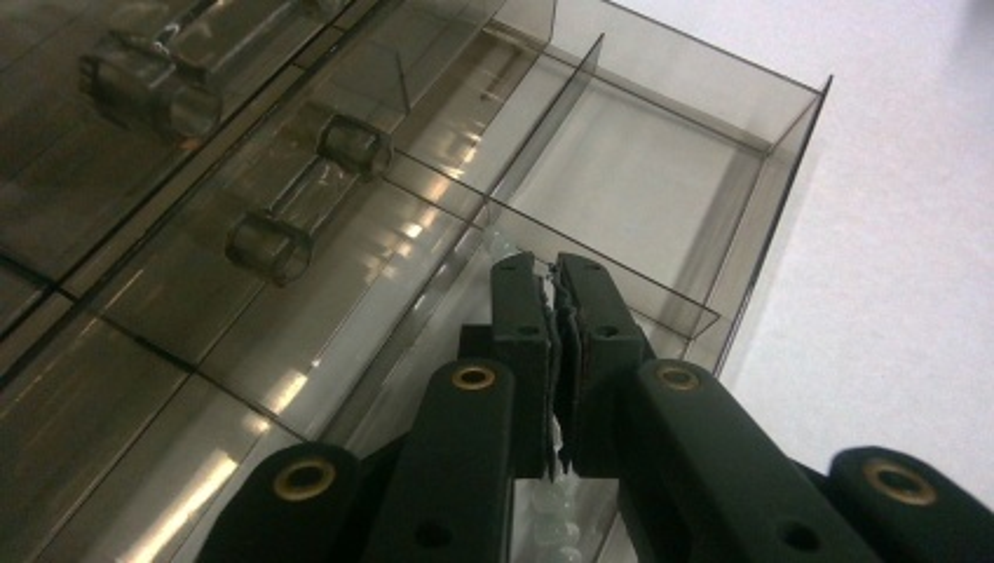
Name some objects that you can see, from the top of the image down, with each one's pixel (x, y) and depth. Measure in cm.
- clear plastic object: [165, 66]; 5.7 cm
- clear plastic organizer tray: [237, 238]; 8.5 cm
- clear plastic object: [275, 245]; 8.5 cm
- clear plastic object: [498, 245]; 14.5 cm

